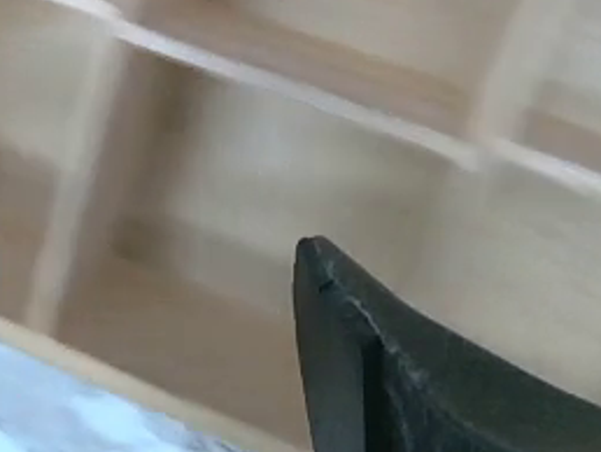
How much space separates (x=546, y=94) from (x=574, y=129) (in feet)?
0.034

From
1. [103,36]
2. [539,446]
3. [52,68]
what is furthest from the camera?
[52,68]

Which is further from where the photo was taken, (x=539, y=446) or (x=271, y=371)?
(x=271, y=371)

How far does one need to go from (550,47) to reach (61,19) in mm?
123

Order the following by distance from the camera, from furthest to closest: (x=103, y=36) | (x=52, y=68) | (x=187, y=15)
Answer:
1. (x=52, y=68)
2. (x=187, y=15)
3. (x=103, y=36)

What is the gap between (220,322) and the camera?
0.238 m

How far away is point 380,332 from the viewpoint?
0.339ft

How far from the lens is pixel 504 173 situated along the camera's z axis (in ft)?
0.756

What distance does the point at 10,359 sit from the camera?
274 millimetres

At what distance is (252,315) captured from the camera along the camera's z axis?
248 mm

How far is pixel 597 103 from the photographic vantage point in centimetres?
22.1

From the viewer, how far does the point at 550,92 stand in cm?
22.2

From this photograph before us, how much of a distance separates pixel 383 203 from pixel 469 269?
27mm

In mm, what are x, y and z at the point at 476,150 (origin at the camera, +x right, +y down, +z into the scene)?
(37, -17, 202)

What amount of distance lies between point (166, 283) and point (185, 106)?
0.048 metres

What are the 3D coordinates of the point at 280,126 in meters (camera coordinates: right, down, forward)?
(-0.005, -0.026, 0.236)

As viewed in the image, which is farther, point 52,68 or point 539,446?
point 52,68

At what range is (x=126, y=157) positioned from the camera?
0.226 m

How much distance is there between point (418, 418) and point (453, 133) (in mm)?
127

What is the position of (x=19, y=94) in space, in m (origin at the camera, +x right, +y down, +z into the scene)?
(-0.078, -0.036, 0.244)

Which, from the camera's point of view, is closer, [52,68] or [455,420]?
[455,420]

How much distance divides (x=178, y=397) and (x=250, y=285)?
0.053 meters

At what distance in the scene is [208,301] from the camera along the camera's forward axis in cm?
24.6
